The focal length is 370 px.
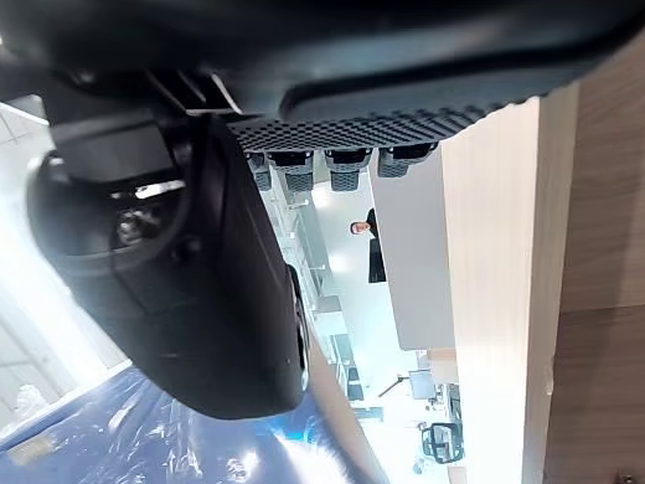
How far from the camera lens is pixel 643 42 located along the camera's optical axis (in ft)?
1.48

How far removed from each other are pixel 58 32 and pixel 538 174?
0.640ft

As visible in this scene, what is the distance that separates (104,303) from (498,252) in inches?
9.28

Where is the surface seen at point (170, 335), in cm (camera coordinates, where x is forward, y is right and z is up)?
(6.3, -2.6, -1.6)

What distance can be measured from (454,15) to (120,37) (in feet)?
0.13

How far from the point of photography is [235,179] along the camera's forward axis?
6.4 centimetres

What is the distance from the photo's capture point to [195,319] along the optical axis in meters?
0.06

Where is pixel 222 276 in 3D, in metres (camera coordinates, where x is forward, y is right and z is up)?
(0.061, -0.017, -0.006)

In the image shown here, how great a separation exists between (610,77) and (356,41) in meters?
0.57

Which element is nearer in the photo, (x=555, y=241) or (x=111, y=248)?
(x=111, y=248)

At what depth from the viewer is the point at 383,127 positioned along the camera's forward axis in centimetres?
8.2

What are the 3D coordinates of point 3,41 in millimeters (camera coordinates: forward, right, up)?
(44, -39, 25)

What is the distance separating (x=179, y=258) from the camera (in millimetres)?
55

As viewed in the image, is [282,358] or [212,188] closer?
[212,188]

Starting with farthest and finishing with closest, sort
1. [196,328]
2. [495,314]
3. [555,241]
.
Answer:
1. [495,314]
2. [555,241]
3. [196,328]

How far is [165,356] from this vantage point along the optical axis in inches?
2.60

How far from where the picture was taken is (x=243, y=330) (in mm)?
68

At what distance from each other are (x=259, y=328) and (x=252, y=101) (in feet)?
0.14

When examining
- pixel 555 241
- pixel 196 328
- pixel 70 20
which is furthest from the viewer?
pixel 555 241

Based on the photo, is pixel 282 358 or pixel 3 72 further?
pixel 282 358

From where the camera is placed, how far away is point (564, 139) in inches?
7.00

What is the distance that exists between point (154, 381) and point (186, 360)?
1.1cm

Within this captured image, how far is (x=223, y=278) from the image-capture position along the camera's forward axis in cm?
6.2
